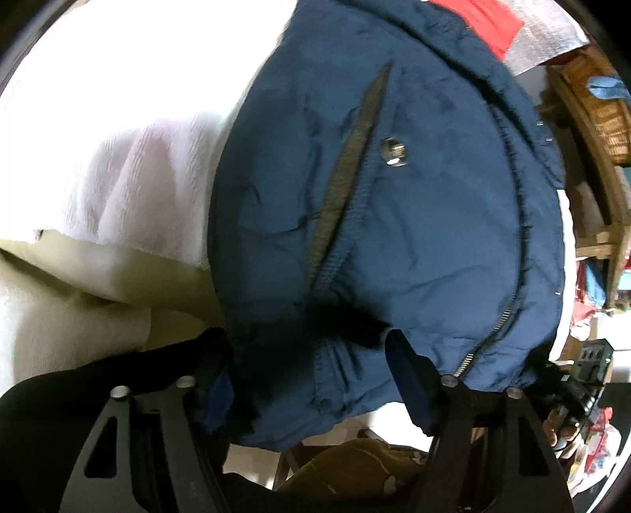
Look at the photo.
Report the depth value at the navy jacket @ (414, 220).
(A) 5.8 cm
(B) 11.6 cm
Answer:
(B)
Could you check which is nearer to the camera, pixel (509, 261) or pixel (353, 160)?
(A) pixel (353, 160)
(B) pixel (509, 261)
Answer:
(A)
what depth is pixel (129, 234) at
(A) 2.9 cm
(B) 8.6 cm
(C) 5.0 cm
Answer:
(B)
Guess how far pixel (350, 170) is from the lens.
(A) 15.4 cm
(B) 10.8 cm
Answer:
(B)
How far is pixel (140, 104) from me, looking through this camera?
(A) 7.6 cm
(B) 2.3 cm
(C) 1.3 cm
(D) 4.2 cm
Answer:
(A)
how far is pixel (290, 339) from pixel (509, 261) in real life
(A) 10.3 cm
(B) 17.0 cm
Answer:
(B)
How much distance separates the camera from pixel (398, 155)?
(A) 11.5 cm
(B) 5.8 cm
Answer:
(A)
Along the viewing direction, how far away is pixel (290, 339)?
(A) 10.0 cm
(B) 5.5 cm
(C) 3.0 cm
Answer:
(A)
